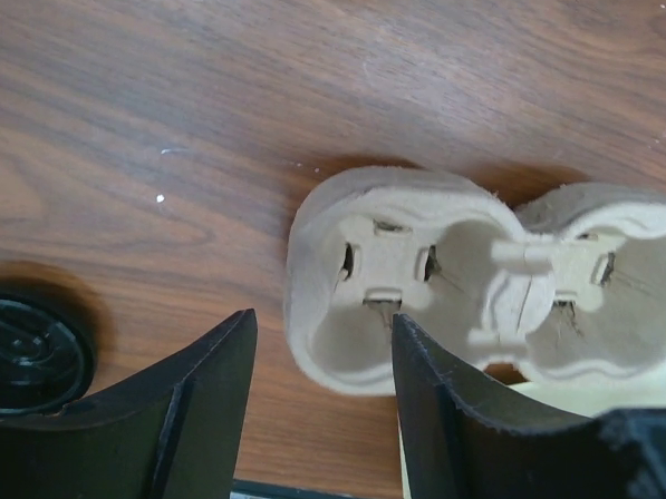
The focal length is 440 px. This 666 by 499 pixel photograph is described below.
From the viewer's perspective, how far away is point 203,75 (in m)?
0.215

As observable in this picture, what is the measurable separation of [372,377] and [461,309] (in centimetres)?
5.6

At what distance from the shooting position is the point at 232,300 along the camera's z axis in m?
0.264

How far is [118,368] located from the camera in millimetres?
276

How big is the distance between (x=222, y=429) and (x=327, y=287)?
0.285 feet

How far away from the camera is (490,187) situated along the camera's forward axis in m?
0.252

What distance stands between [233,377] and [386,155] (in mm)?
158

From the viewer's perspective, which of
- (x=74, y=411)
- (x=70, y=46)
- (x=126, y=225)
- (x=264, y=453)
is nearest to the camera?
(x=74, y=411)

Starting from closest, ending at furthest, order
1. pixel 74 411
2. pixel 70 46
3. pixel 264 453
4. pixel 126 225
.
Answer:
pixel 74 411 → pixel 70 46 → pixel 126 225 → pixel 264 453

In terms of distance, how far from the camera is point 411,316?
23.9 cm

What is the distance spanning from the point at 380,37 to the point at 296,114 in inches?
2.24

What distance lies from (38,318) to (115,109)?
0.393 feet

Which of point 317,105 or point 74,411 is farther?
point 317,105

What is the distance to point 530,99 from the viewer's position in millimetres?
235

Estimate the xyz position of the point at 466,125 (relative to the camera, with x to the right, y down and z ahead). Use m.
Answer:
(0.074, -0.068, 0.237)

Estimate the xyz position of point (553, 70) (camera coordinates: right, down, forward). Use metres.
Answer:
(0.119, -0.097, 0.230)

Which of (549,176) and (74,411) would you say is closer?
(74,411)

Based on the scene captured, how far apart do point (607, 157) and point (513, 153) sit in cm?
6.0

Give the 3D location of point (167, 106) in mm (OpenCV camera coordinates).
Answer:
(-82, -72, 219)

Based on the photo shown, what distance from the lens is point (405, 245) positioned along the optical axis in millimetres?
227

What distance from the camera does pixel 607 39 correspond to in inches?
8.90

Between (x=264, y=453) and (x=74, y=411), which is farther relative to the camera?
(x=264, y=453)

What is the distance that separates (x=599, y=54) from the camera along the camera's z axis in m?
0.228
